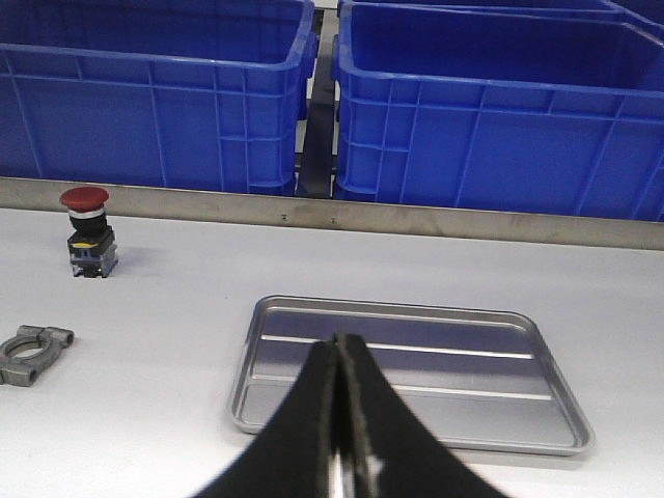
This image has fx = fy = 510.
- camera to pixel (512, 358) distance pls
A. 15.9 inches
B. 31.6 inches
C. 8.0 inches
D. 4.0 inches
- A
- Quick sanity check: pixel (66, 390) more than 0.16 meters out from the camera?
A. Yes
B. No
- A
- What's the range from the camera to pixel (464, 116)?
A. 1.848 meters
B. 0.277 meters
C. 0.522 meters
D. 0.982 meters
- C
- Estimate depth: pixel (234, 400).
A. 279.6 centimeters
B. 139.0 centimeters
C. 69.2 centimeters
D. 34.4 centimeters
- D
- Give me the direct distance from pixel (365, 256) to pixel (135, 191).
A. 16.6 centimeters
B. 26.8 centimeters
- B
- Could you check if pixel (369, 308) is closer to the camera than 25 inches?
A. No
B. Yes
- B
